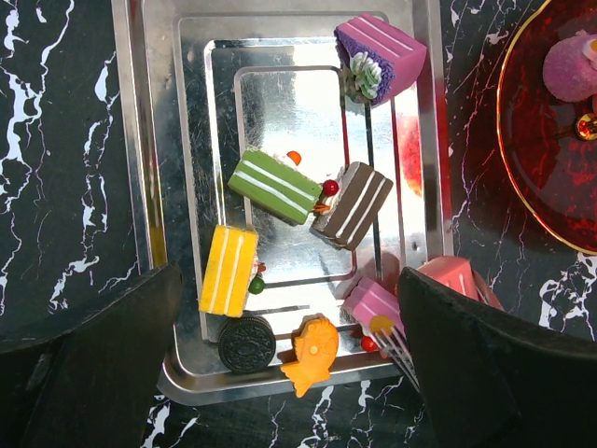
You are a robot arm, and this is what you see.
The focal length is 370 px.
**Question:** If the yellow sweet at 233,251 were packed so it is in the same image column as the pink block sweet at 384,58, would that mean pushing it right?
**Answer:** Yes.

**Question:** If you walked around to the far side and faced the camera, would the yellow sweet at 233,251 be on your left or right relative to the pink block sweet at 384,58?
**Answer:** Right.

